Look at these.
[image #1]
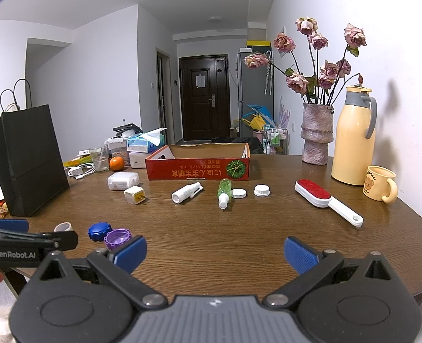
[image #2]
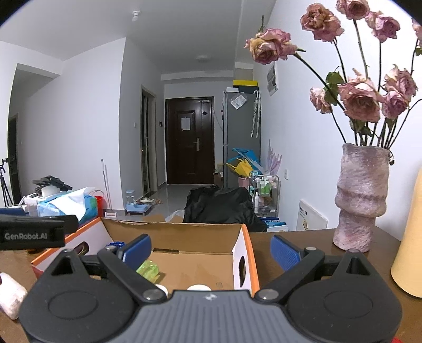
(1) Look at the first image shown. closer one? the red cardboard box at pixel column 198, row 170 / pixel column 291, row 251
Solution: Pixel column 291, row 251.
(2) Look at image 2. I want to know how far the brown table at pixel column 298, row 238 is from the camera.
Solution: 0.46 m.
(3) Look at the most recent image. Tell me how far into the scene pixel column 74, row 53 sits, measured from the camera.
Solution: 2.06 m.
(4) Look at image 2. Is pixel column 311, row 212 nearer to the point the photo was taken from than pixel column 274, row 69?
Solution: Yes.
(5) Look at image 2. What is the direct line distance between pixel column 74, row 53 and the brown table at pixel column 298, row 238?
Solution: 3.86 m.
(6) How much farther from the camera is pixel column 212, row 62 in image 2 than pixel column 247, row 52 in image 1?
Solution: 0.54 m.
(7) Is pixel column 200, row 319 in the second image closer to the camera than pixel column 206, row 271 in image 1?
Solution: Yes.
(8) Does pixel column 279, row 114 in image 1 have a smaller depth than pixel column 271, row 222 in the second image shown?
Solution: No.
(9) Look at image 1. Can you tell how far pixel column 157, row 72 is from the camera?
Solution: 3.56 m.
